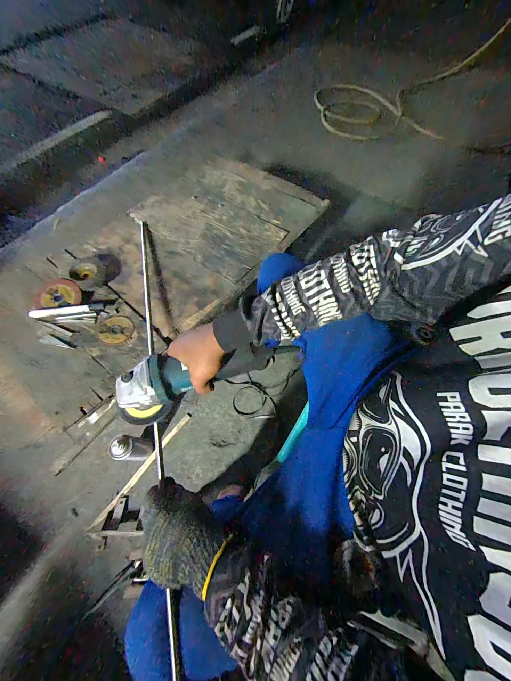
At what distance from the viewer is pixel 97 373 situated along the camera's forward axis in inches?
19.03

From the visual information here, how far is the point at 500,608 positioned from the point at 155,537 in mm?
327

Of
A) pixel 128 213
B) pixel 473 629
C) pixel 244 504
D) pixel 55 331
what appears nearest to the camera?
pixel 473 629

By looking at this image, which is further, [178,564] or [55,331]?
[55,331]

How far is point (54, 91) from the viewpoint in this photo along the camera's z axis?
2.036 ft

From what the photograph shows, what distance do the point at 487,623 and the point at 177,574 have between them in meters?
0.30

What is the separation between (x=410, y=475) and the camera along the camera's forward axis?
0.24 m

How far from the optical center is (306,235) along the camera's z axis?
0.70m

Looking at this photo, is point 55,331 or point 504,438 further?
point 55,331

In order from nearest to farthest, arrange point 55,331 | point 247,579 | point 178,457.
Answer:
point 247,579 < point 55,331 < point 178,457

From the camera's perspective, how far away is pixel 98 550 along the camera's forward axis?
67.7 cm

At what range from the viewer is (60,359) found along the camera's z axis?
486 millimetres

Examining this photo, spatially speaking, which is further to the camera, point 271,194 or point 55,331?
point 271,194

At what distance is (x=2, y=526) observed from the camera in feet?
2.10

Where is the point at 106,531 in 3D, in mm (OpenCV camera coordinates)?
(-399, 514, 669)

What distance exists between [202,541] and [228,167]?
0.95 meters

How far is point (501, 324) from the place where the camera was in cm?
18.5

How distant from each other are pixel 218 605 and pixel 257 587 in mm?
43

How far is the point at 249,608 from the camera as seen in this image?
0.26 metres

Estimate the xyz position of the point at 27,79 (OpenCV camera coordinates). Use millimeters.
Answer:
(-530, -607, 580)

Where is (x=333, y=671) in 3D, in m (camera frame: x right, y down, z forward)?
(0.069, 0.292, 0.220)

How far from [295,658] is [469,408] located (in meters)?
0.28

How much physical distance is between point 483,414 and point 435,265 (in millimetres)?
136
